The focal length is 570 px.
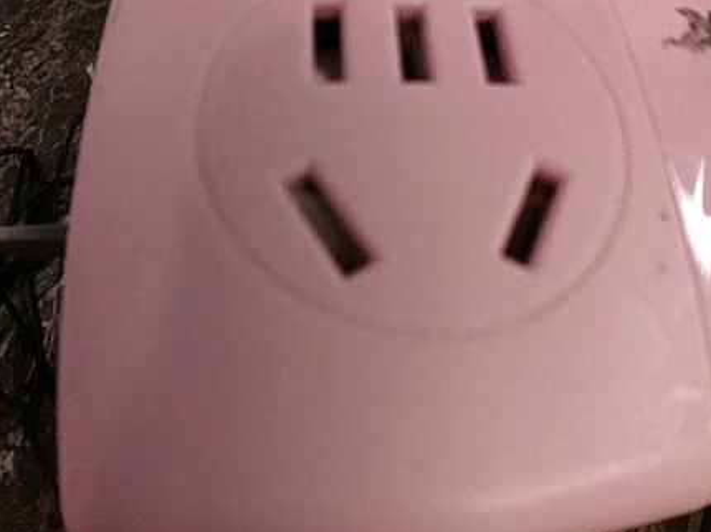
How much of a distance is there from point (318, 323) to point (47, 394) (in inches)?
10.47

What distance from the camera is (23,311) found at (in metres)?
0.261

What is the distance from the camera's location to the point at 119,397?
3.2 centimetres

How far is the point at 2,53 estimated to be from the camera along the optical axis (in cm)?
33.3

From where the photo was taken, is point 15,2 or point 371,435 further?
point 15,2

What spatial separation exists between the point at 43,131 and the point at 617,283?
1.164 ft

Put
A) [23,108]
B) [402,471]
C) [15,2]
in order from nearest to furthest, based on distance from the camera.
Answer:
[402,471] → [23,108] → [15,2]

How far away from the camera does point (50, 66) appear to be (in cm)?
32.9

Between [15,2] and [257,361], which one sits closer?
[257,361]

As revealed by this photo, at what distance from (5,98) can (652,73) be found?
0.389 meters

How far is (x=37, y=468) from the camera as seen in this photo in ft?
0.757

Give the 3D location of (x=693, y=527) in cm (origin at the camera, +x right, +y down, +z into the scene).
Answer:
(5.4, 4.3, 7.4)

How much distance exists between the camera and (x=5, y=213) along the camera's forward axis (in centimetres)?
28.3

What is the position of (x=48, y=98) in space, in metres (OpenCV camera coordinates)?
(-0.199, -0.104, 0.319)

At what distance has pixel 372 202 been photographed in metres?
0.036

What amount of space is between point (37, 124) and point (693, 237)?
1.191 feet

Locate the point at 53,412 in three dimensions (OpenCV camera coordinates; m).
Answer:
(-0.146, 0.071, 0.243)

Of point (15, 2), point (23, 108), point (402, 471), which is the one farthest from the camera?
point (15, 2)

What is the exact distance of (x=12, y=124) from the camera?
1.012 ft

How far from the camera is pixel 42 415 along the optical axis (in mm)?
241

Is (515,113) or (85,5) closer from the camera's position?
(515,113)

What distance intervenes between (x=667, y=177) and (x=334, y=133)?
25 millimetres
